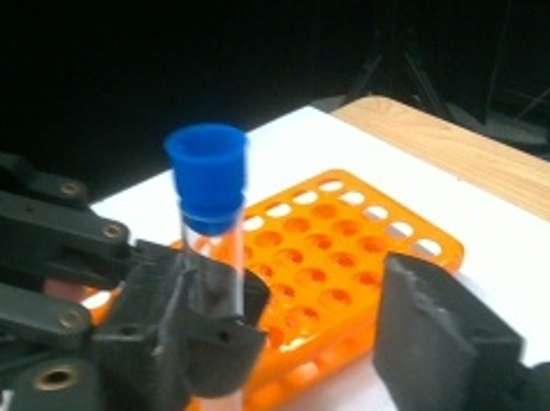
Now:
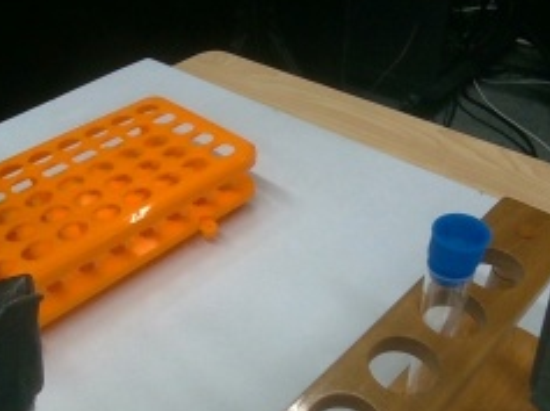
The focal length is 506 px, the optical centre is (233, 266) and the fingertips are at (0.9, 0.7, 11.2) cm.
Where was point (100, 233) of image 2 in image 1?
[303, 345]
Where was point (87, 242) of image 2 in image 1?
[290, 355]
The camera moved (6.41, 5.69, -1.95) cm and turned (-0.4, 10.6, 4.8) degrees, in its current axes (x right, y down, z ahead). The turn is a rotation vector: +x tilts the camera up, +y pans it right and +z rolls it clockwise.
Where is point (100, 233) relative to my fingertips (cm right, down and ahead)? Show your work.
In image 1: (303, 345)
Lens distortion: small
Without the rotation = (303, 345) rotated by (0.4, -10.6, -4.8) degrees = (215, 338)
Parallax in x = 215 - 100 = 115 px
Pixels from centre = 215 - 233 = -18 px
Depth = (focal length * move right - pixels from centre * move ahead) / parallax = (506 * 6.41 - (-18) * (-1.95)) / 115 = (3243.46 - 35.1) / 115 = 3208.36 / 115 = 27.9 cm
Right of the camera = (x - centre x) * depth / focal length = (100 - 233) * 27.9 / 506 = -7.3 cm
Down from the camera = (y - centre y) * depth / focal length = (233 - 266) * 27.9 / 506 = -1.8 cm
From the fingertips = (right, down, depth) - fingertips = (-7.3, -1.8, 27.9) - (0.9, 0.7, 11.2) = (-8.2, -2.5, 16.7) cm
Between the fingers? no
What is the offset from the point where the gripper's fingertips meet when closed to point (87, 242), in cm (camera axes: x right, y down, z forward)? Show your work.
In image 1: (290, 355)
Lens distortion: small
Without the rotation = (290, 355) rotated by (0.4, -10.6, -4.8) degrees = (203, 350)
Parallax in x = 203 - 87 = 116 px
Pixels from centre = 203 - 233 = -30 px
Depth = (focal length * move right - pixels from centre * move ahead) / parallax = (506 * 6.41 - (-30) * (-1.95)) / 116 = (3243.46 - 58.5) / 116 = 3184.96 / 116 = 27.5 cm
Right of the camera = (x - centre x) * depth / focal length = (87 - 233) * 27.5 / 506 = -7.9 cm
Down from the camera = (y - centre y) * depth / focal length = (242 - 266) * 27.5 / 506 = -1.3 cm
From the fingertips = (right, down, depth) - fingertips = (-7.9, -1.3, 27.5) - (0.9, 0.7, 11.2) = (-8.8, -2.0, 16.3) cm
Between the fingers? no
